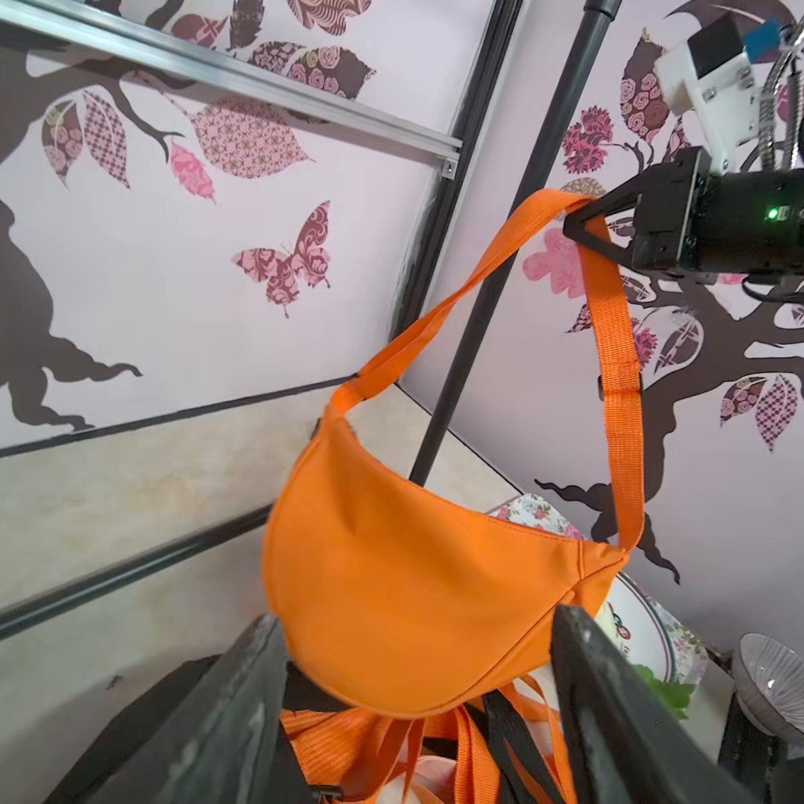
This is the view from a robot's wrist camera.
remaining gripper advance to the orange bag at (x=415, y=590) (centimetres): 16
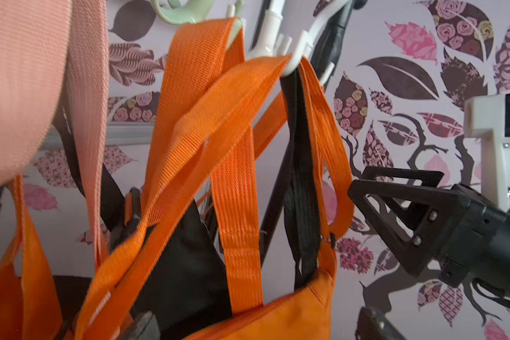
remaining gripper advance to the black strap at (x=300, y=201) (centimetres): 15
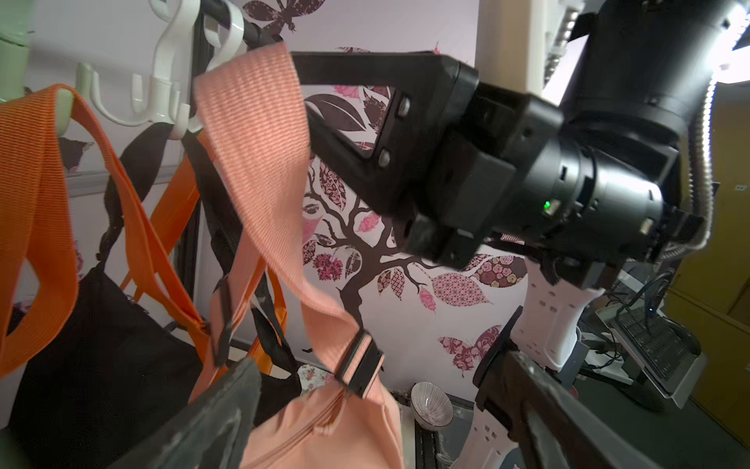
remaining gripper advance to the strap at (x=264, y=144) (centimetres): 4
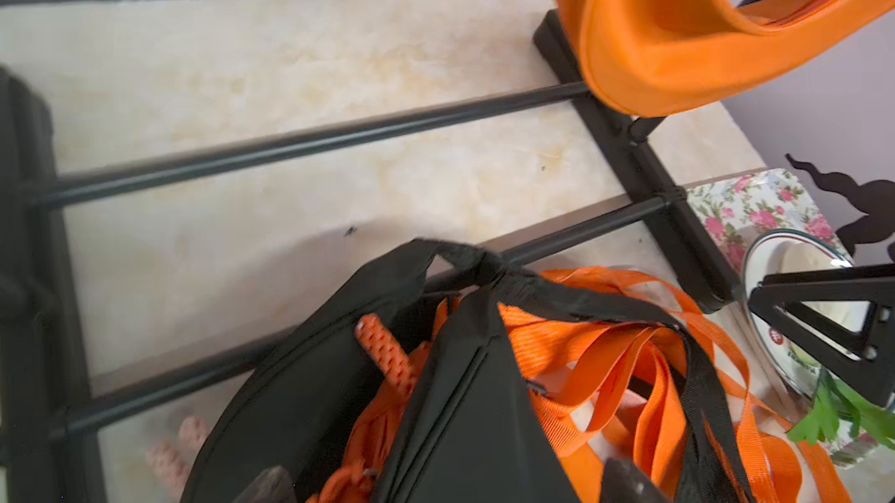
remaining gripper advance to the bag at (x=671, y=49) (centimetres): 22
